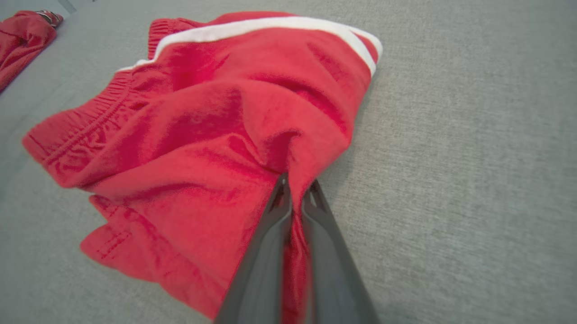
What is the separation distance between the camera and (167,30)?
145 millimetres

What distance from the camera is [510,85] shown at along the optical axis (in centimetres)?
12.7

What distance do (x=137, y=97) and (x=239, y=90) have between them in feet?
0.238

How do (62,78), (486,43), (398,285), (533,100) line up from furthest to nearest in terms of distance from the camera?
(62,78), (486,43), (533,100), (398,285)

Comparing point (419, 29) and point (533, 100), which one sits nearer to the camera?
point (533, 100)

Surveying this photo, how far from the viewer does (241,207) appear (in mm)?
97

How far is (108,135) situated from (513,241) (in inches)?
7.95

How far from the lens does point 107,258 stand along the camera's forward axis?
11.5 centimetres

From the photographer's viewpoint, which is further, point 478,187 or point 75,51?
point 75,51

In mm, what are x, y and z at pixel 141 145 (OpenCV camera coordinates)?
(-76, -9, 114)

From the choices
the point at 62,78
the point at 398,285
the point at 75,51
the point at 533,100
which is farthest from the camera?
the point at 75,51

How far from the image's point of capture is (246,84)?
0.095m

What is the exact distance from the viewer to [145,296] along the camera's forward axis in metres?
0.116

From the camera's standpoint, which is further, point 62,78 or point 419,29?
point 62,78

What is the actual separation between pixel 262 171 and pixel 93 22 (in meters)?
0.404

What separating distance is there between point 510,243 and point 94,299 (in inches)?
8.41

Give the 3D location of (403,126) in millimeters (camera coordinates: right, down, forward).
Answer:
(65, -20, 126)

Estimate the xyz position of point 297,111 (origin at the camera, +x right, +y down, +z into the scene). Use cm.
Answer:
(0.4, -2.0, 9.0)

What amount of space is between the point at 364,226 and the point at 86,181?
142mm

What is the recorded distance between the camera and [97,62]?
238 millimetres

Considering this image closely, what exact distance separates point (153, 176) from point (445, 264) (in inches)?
5.35

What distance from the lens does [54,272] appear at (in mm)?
137

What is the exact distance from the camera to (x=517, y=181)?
0.102m
